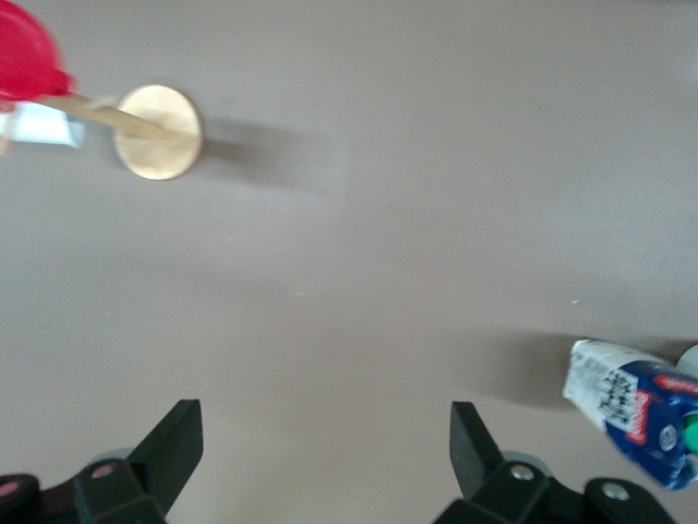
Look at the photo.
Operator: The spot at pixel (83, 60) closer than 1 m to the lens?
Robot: Yes
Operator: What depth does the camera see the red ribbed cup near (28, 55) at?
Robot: The camera is 29.5 cm from the red ribbed cup near (28, 55).
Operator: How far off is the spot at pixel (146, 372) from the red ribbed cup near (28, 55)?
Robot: Straight line: 45.0 cm.
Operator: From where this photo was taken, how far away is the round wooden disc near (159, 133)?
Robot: Approximately 56.0 cm.
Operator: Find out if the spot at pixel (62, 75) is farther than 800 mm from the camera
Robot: No
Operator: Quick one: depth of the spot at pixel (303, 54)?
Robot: Around 53.3 cm.
